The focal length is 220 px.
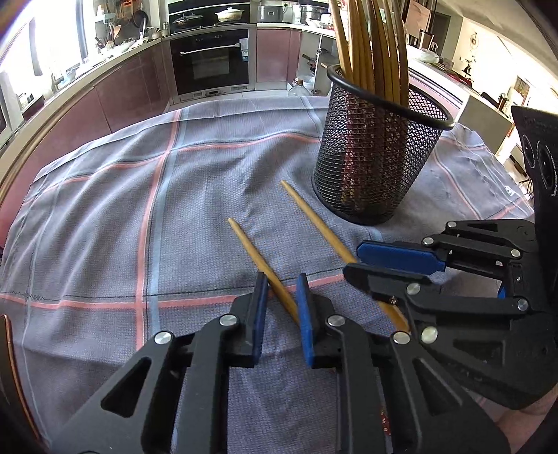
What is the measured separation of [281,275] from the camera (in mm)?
132

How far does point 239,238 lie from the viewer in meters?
0.14

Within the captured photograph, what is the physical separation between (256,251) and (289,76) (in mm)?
2387

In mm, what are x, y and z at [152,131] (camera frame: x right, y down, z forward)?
(-155, -113, 207)

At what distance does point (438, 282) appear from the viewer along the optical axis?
129mm

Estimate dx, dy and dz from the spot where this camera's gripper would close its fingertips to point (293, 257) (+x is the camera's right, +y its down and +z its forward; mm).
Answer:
(8, -14, 8)

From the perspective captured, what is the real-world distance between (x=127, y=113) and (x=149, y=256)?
122.0cm

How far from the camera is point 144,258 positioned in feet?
0.42

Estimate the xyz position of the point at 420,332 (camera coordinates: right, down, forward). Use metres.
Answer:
(0.058, 0.044, 0.067)

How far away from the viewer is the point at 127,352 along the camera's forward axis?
89 millimetres

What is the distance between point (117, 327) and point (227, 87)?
2.39m

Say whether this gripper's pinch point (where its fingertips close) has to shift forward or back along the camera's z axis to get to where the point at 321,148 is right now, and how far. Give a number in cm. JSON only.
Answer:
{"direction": "forward", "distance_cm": 2.3}

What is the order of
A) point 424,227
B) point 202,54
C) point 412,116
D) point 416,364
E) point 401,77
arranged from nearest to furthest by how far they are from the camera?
1. point 416,364
2. point 412,116
3. point 401,77
4. point 424,227
5. point 202,54

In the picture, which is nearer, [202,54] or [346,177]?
[346,177]

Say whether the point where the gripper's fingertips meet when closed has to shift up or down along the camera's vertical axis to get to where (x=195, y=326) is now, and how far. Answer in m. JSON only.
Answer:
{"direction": "down", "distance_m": 0.024}

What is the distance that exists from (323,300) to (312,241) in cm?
5.4

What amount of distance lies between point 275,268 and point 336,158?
0.08 meters

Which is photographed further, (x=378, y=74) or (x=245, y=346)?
(x=378, y=74)

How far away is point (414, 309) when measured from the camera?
78 millimetres

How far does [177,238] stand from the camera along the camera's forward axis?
0.461 feet

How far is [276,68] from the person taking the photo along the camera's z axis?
181.9cm

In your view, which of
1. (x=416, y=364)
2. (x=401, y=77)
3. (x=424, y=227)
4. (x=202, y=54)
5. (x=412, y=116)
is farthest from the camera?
(x=202, y=54)

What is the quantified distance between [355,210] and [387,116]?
0.249 ft

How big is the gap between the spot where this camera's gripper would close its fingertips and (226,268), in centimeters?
3.5

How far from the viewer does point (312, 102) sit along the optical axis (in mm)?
262

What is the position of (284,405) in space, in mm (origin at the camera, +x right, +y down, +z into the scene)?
(2, 98, 87)

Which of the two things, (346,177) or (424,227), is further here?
(424,227)
